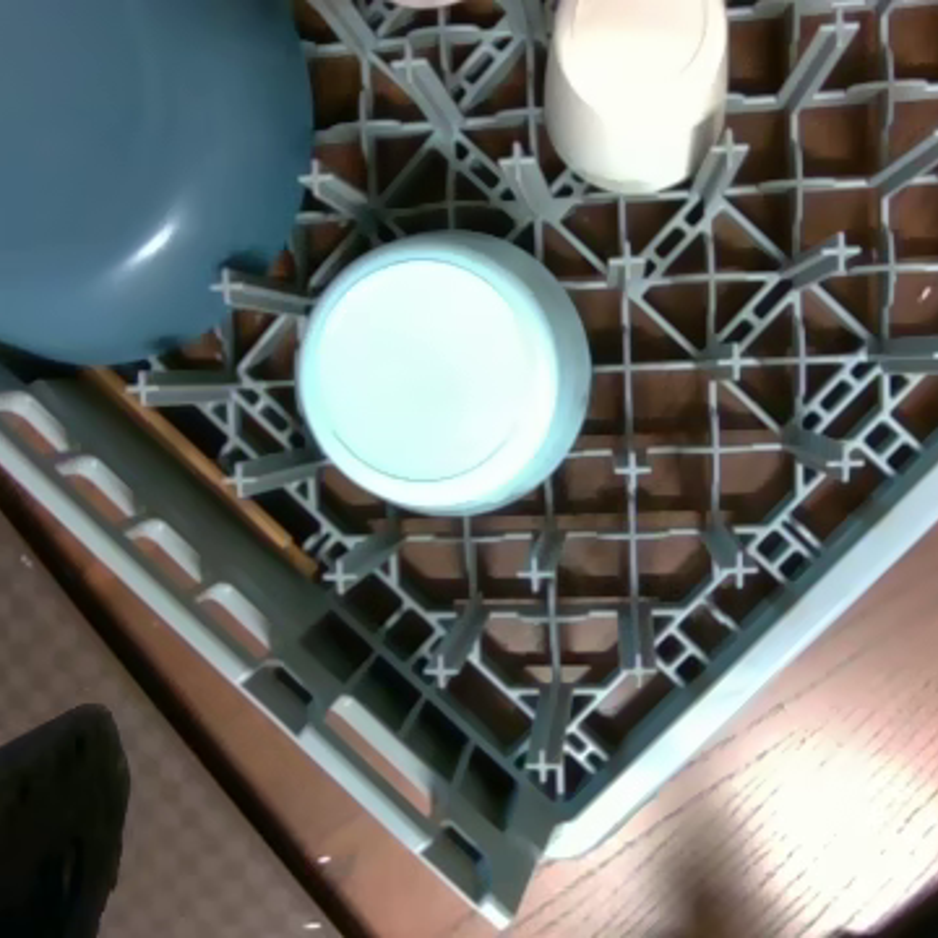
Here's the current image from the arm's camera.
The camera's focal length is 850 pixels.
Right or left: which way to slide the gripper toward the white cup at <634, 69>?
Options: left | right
right
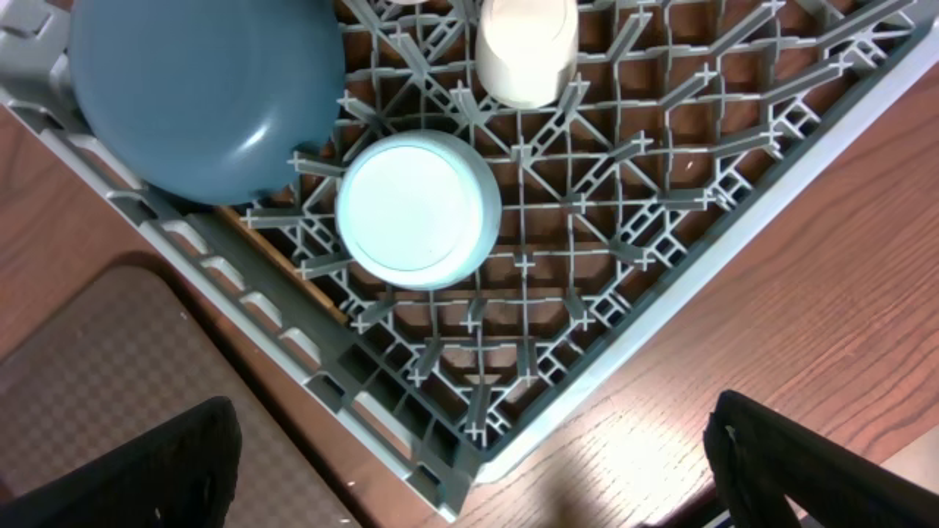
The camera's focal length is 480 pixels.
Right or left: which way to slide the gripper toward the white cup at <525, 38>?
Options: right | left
right
